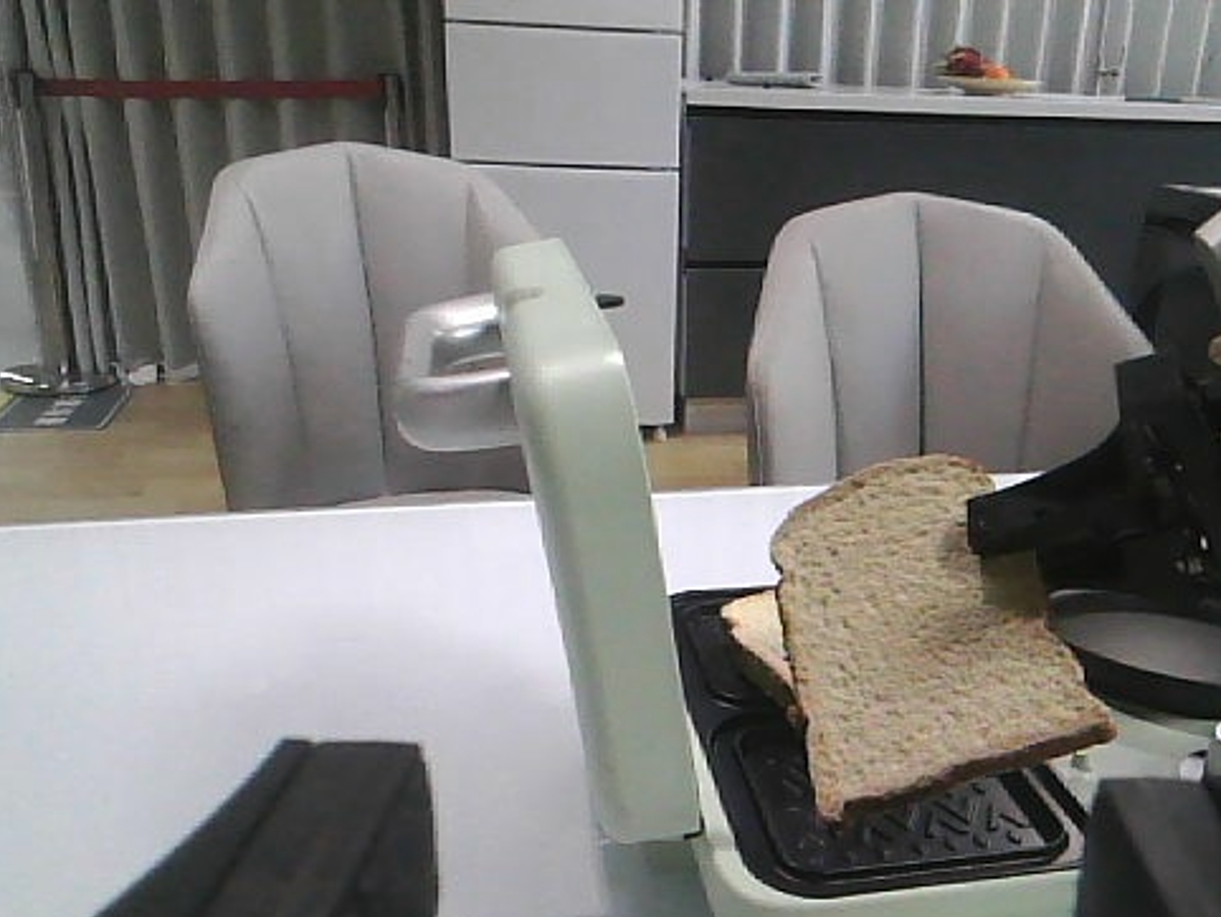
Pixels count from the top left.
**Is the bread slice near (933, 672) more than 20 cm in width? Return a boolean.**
false

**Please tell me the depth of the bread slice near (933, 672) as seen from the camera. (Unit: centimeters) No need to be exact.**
approx. 43 cm

